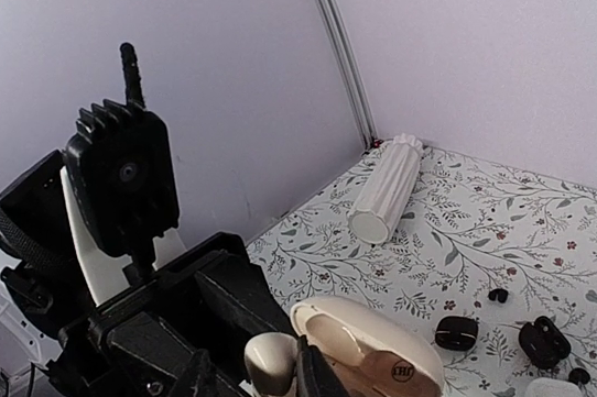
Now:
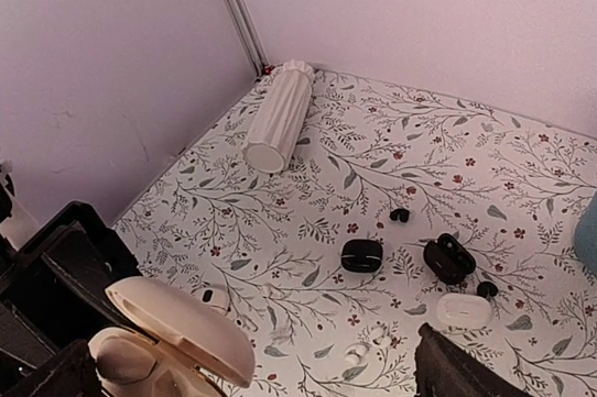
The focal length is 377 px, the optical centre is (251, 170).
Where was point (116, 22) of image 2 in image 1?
[235, 78]
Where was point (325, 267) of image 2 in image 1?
hidden
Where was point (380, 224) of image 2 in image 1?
[478, 303]
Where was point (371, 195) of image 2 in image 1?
[471, 273]
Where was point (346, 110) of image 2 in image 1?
[452, 188]
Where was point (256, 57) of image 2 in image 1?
[366, 130]
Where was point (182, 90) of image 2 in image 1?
[292, 154]
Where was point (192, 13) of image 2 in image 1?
[308, 79]
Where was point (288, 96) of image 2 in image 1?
[397, 168]
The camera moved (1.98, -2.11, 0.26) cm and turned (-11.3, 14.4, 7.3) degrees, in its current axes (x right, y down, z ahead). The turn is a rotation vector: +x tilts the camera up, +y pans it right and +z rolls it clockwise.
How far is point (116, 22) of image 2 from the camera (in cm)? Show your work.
Match in image 1: (235, 78)
Lens distortion: too large to triangulate
Depth by eye ≈ 63.8 cm
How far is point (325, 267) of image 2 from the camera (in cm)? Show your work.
Match in image 1: hidden, so can't triangulate
Depth by eye ≈ 48.3 cm
